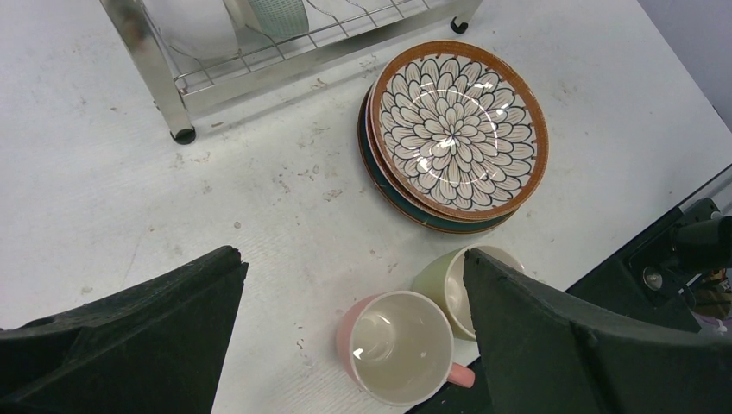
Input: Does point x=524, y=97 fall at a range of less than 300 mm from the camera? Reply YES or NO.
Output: NO
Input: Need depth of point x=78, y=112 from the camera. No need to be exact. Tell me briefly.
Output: The depth of point x=78, y=112 is 356 mm.
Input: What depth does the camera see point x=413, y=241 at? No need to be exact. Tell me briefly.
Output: The range from the camera to point x=413, y=241 is 409 mm.
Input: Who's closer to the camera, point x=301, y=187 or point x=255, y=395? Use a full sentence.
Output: Comparing point x=301, y=187 and point x=255, y=395, the smaller distance from the camera belongs to point x=255, y=395.
